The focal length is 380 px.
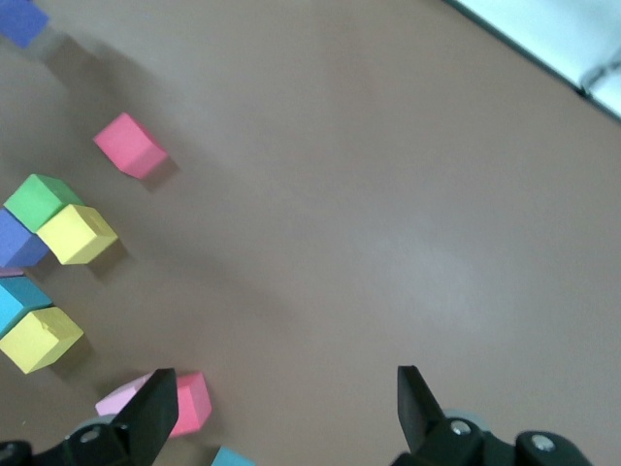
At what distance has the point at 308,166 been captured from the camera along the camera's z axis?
57.4cm

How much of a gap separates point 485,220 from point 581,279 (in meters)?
0.168

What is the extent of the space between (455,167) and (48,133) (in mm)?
635

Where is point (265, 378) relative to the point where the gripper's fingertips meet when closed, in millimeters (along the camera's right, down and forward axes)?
(-60, 155, 397)

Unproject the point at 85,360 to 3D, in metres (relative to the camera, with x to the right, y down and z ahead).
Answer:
(-0.345, 0.192, 0.566)

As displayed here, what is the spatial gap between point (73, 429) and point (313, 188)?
51.4 cm

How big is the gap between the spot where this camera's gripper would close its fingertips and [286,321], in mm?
407

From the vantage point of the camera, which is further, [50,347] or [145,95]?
[145,95]

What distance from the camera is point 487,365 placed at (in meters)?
0.556

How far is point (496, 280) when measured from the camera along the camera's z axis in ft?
1.844

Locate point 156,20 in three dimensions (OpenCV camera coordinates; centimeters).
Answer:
(-24.7, -33.8, 58.8)

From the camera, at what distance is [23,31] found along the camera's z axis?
57.7 cm

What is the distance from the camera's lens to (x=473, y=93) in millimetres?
576

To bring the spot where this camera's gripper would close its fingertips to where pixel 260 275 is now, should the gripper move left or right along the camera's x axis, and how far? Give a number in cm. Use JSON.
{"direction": "left", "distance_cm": 6.8}

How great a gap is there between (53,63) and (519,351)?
84.5 centimetres

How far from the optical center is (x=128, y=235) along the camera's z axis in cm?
57.3

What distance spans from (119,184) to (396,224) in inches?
16.87

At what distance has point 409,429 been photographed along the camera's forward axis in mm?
130

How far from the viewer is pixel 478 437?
10.0 centimetres

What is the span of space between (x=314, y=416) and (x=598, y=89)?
0.655 metres

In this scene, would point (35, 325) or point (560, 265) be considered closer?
point (35, 325)

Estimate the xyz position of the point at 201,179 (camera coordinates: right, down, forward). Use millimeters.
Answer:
(-170, -85, 575)

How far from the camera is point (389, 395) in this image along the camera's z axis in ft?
1.826

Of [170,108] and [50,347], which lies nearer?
[50,347]

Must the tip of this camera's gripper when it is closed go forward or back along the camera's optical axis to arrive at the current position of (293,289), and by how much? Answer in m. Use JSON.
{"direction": "forward", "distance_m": 0.402}
